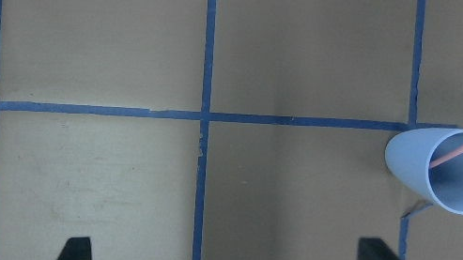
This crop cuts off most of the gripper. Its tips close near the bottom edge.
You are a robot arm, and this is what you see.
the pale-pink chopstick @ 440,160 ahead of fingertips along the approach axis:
32 cm
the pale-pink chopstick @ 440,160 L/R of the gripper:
Right
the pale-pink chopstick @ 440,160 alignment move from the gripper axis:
26 cm right, then 5 cm down
